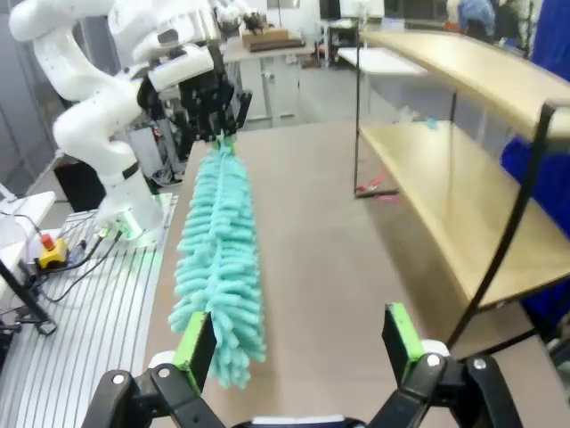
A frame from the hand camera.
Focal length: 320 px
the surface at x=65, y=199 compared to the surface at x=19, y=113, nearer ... surface at x=65, y=199
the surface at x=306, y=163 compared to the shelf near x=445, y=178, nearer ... shelf near x=445, y=178
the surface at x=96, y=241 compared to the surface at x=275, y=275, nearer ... surface at x=275, y=275
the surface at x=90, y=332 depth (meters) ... 0.62
